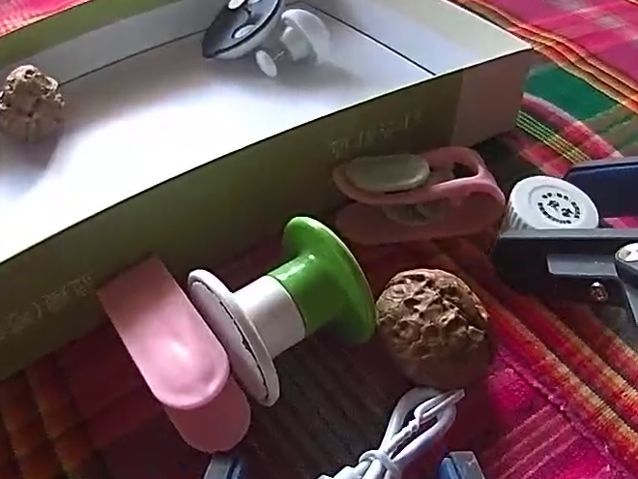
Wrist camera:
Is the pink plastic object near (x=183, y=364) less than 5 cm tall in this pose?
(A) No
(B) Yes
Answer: B
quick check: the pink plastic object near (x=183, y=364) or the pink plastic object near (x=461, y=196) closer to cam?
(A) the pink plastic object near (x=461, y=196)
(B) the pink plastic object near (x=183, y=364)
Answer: B
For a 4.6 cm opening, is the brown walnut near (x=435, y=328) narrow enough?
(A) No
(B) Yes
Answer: B
